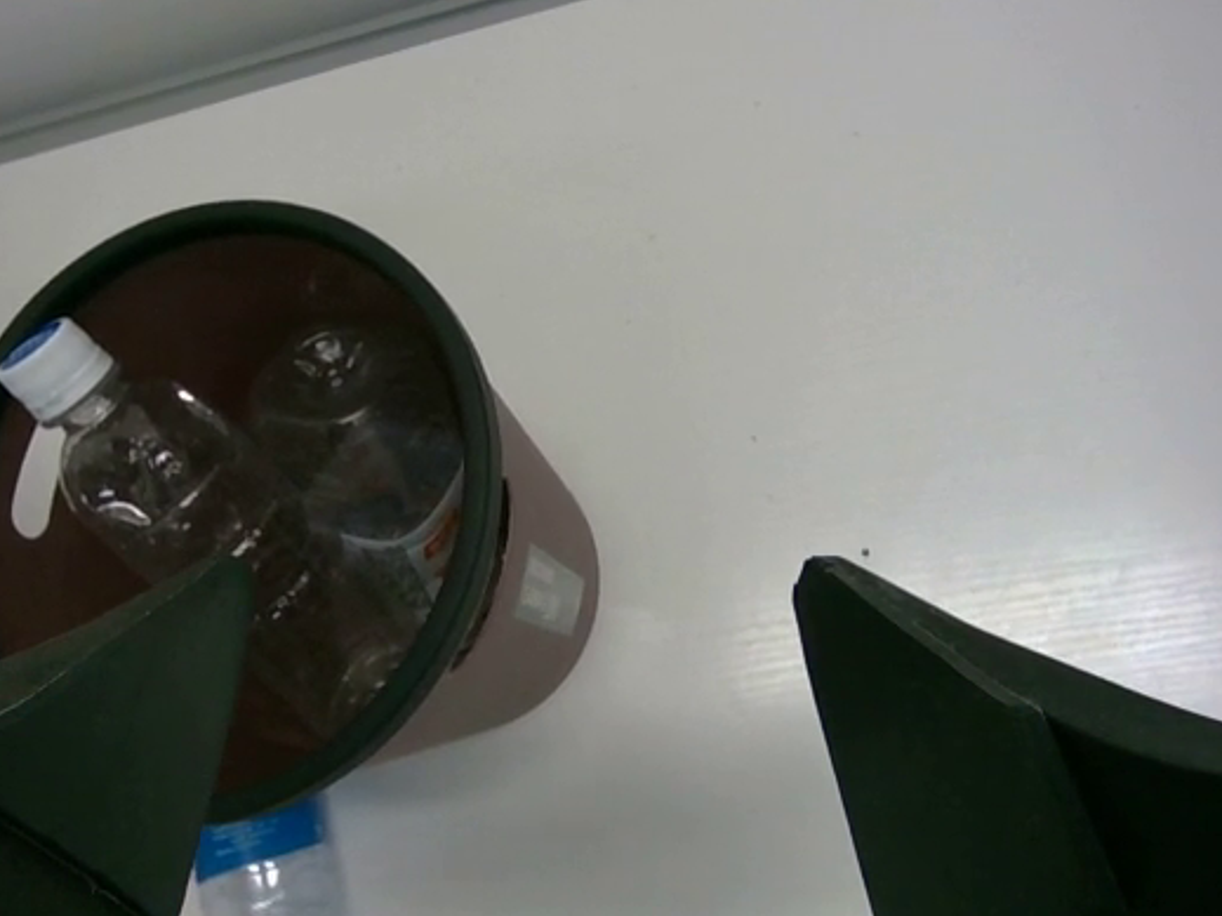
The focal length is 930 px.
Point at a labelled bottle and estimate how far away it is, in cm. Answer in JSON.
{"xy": [161, 476], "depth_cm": 31.3}
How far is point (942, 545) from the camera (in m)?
0.448
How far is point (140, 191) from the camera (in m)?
0.644
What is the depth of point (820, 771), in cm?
43.7
